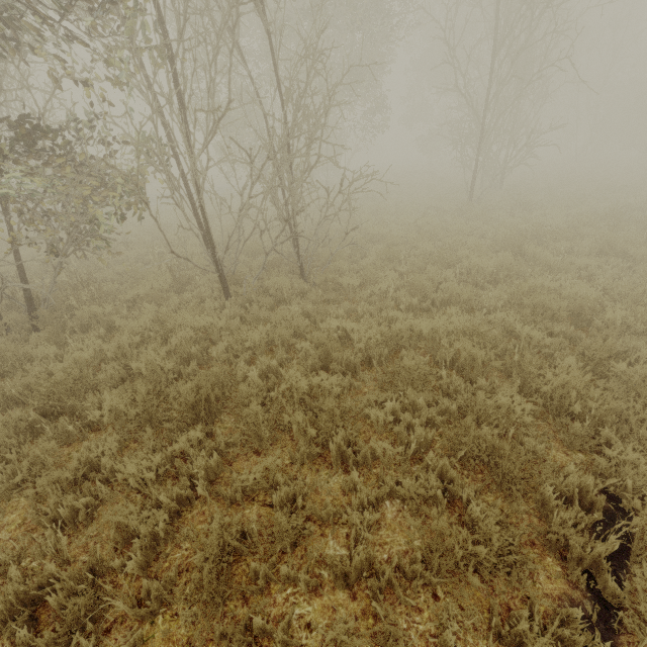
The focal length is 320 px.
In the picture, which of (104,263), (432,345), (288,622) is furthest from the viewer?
(104,263)

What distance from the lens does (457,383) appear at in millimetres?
4371

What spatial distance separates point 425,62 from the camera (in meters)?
28.5

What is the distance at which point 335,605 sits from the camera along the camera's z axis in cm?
259

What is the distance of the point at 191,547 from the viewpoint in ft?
9.37

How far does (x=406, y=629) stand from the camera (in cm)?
243

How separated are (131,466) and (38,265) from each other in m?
10.4

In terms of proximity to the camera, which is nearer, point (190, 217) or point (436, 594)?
point (436, 594)

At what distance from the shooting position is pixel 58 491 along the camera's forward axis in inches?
132

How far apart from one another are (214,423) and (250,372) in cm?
85

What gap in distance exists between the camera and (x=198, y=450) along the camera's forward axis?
12.9ft

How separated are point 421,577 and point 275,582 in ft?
4.01

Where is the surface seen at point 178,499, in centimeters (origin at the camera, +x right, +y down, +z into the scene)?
(-149, 181, 332)

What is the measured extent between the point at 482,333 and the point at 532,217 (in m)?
9.76

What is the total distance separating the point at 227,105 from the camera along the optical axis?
591 cm

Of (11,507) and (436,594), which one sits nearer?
(436,594)

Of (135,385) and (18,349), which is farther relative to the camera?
(18,349)

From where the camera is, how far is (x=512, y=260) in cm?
740

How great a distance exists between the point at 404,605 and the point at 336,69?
20641 millimetres

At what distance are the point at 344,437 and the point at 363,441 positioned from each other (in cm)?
22

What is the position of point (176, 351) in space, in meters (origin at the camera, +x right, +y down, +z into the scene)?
(-2.52, 0.48, 5.54)

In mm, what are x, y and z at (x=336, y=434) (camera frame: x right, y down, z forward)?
(151, 1321, 3861)

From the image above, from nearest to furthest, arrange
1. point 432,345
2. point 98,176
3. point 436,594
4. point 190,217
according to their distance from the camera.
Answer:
point 436,594
point 432,345
point 98,176
point 190,217
